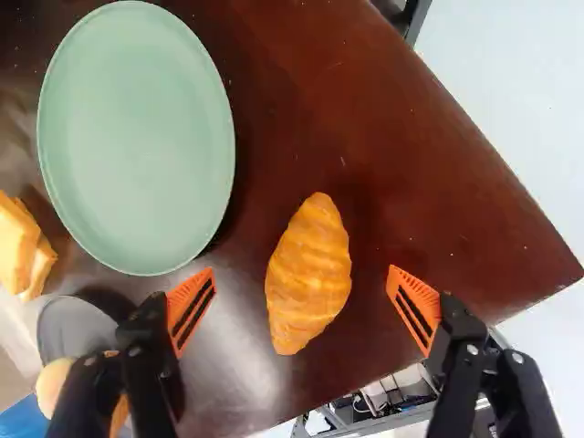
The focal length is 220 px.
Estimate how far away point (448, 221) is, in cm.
16.4
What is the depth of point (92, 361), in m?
0.10
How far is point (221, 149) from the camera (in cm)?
18.8
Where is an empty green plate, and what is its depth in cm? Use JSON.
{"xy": [136, 137], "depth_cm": 21.4}
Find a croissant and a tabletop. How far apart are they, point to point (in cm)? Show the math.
Croissant: pixel (310, 270), depth ≈ 15.4 cm
Tabletop: pixel (411, 163), depth ≈ 16.3 cm
Gap across the image ≈ 10.9 cm
Depth gap = 16.3 − 15.4 = 0.9 cm
Total distance = √(gap across the image² + depth gap²) = √(10.9² + 0.9²) = 10.9 cm
